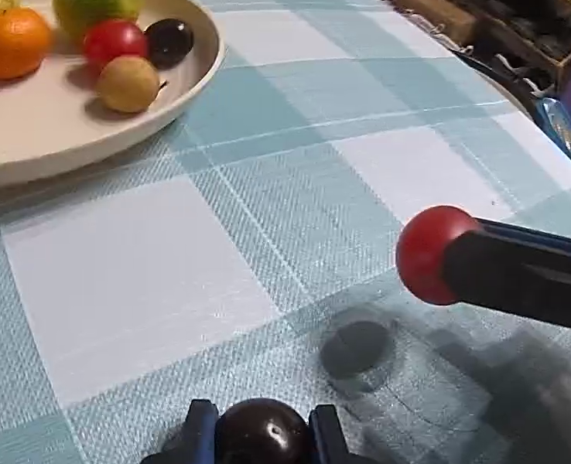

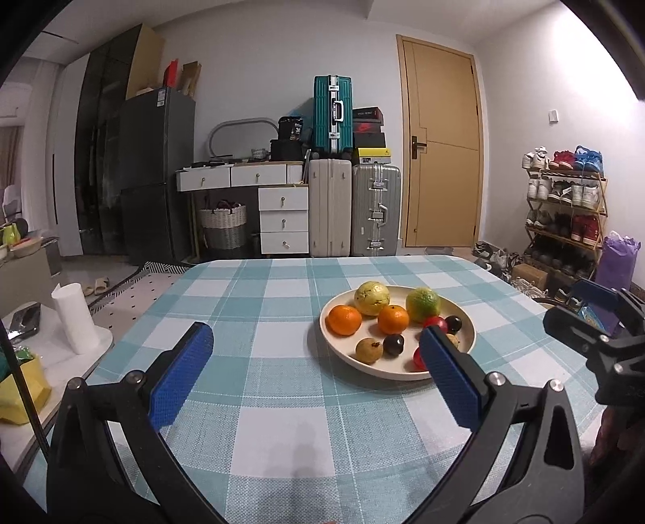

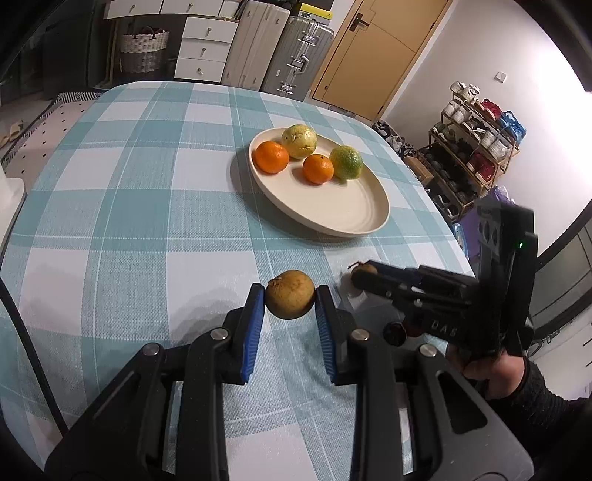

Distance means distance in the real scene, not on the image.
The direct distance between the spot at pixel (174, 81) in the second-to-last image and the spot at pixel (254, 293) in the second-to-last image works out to 2297 millimeters.
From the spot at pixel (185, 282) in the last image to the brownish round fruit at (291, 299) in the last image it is 94 millimeters.
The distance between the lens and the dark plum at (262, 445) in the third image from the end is 105 millimeters.
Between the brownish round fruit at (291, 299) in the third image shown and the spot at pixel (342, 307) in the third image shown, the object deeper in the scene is the spot at pixel (342, 307) in the third image shown.
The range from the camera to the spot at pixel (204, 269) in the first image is 161 millimeters.
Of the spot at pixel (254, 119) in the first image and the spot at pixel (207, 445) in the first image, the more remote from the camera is the spot at pixel (254, 119) in the first image.
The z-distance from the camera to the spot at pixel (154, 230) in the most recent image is 174 millimeters.
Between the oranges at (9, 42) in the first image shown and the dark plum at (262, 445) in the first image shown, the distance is 202 millimeters.
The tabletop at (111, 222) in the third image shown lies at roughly 159 millimeters from the camera.
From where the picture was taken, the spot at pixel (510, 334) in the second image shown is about 259 millimeters away.
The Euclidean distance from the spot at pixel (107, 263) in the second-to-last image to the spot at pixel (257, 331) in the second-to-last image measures 2388 millimeters.
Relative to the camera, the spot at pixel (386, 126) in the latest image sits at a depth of 2088 millimeters.
